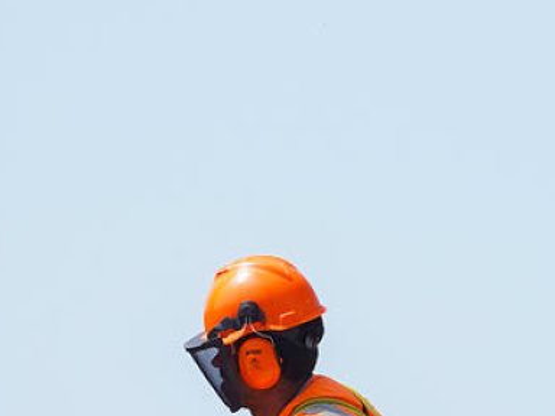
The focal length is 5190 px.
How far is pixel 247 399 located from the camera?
15.1 meters

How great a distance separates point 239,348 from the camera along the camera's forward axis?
1500 cm

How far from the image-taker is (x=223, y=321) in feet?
49.5

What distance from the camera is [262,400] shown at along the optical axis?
49.5 ft

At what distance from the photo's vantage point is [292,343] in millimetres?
14961
